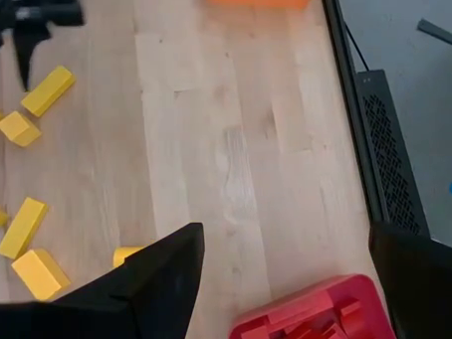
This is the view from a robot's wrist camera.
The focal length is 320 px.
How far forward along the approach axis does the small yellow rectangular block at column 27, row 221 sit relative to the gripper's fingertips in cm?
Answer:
26.3 centimetres
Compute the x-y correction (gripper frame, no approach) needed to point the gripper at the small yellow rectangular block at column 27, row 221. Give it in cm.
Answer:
30.1 centimetres left, 13.9 centimetres down
